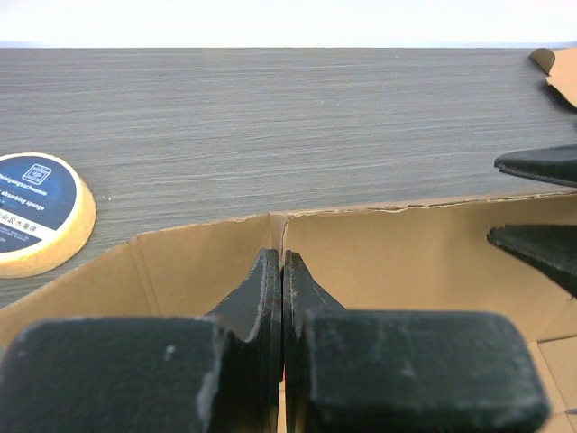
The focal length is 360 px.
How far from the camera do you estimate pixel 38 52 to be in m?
0.425

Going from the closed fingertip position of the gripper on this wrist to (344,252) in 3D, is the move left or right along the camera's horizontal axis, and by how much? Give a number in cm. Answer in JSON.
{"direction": "right", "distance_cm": 3.4}

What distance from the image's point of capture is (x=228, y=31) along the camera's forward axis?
0.493 metres

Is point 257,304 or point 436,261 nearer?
point 257,304

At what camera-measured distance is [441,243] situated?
7.92 inches

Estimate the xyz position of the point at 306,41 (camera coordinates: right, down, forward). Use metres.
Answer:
(0.025, -0.255, 0.506)

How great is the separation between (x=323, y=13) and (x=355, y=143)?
0.715 ft

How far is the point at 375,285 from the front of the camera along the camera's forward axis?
0.704ft

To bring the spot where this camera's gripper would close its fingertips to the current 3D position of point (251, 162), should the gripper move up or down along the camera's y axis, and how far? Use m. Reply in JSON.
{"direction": "up", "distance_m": 0.079}

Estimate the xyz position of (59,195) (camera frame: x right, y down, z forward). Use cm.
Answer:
(-19.5, -2.0, 29.8)

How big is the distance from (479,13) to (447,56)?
3.69 inches

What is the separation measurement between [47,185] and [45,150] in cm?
8.7

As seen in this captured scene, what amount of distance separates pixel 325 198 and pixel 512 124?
299 millimetres

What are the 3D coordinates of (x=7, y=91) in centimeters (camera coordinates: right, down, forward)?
(-31.5, -14.2, 39.1)

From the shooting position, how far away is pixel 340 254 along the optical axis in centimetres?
19.4

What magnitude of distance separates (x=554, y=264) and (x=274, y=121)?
1.078 feet

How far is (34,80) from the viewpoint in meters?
0.404

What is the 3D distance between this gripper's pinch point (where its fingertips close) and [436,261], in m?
0.110

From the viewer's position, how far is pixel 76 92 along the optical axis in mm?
403

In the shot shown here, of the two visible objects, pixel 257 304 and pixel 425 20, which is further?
pixel 425 20

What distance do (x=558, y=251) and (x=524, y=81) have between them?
484mm

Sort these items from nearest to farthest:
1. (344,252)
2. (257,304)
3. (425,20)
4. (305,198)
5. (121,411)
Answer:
(121,411) < (257,304) < (344,252) < (305,198) < (425,20)

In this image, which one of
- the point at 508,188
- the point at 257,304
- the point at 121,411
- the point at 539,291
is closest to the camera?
the point at 121,411

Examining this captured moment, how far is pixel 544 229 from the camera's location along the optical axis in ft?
0.562

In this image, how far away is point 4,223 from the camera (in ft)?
0.918

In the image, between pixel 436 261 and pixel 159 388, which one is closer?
pixel 159 388

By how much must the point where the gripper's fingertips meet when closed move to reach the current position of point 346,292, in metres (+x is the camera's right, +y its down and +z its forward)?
(0.038, 0.026, 0.064)
